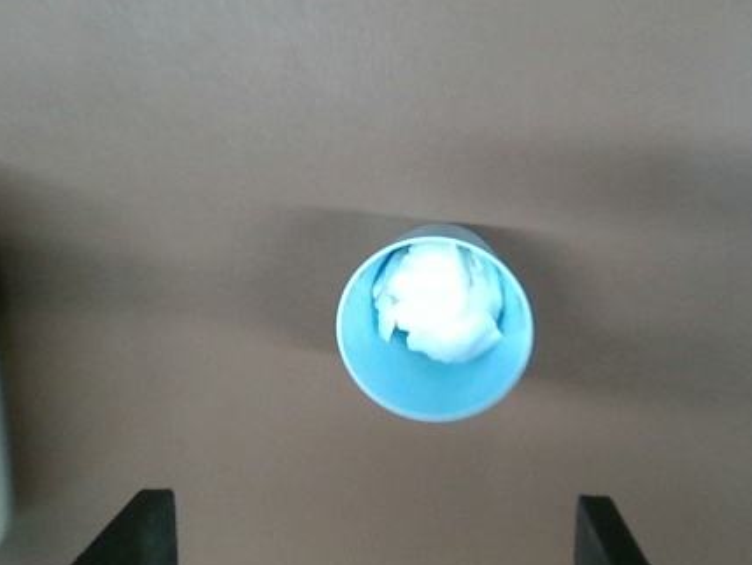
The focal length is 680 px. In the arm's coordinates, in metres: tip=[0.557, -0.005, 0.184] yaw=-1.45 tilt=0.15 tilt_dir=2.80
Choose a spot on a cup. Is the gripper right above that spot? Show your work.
Cup: at (419, 388)
Spot straight below the gripper: (418, 336)
Gap right in the picture ~ 0.001 m
Gap up in the picture ~ -0.016 m
Picture right, in the arm's axes = (cos(yaw), sin(yaw)) = (cos(-1.45), sin(-1.45)) = (0.121, -0.993)
Picture up, in the arm's axes = (-sin(yaw), cos(yaw)) = (0.993, 0.121)
Move = gap right * picture right + gap up * picture up = 0.001 * (0.121, -0.993) + (-0.016) * (0.993, 0.121) = (-0.016, -0.003) m
Target = tip + move = (0.557, -0.005) + (-0.016, -0.003) = (0.541, -0.008) m
Length of the move = sqrt((-0.016)**2 + (-0.003)**2) = 0.016 m
Lined up (within 0.02 m)? 0.016 < 0.02, so yes
